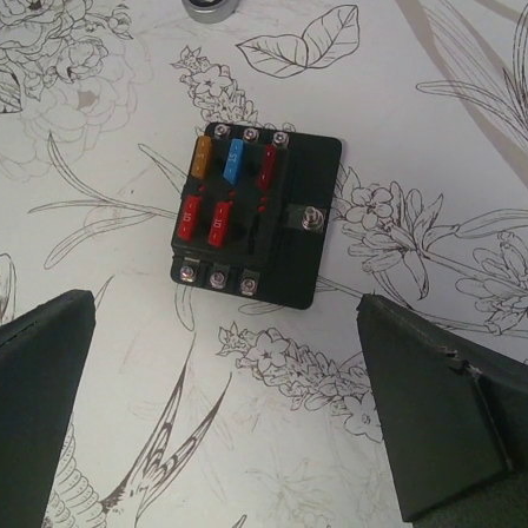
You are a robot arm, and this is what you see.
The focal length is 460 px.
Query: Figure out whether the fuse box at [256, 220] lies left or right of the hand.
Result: Right.
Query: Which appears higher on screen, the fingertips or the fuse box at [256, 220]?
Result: The fuse box at [256, 220].
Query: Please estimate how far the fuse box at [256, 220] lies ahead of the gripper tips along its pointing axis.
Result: 6.3 cm.
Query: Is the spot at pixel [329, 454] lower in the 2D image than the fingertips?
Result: Yes.
